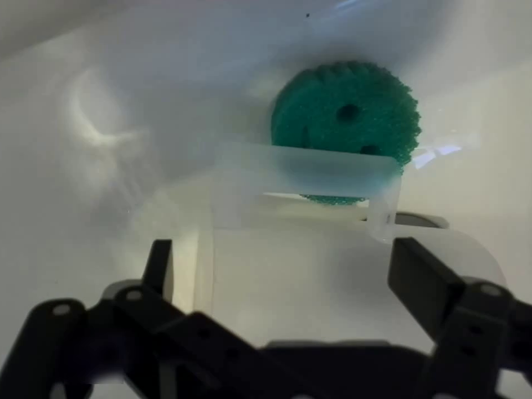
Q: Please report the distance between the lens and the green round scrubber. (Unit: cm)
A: 26.8 centimeters
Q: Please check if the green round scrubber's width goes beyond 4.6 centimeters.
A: yep
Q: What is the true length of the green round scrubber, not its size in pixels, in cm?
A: 9.3 centimeters
